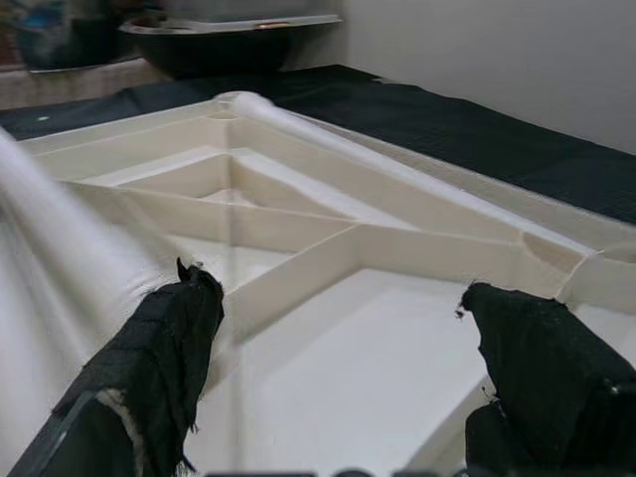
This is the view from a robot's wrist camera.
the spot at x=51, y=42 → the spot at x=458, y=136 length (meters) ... 0.867
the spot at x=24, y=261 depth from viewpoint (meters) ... 0.240
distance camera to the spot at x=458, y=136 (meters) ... 0.502
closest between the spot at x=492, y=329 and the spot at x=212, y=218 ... spot at x=492, y=329
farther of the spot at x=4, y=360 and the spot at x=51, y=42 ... spot at x=51, y=42
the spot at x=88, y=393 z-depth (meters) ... 0.058
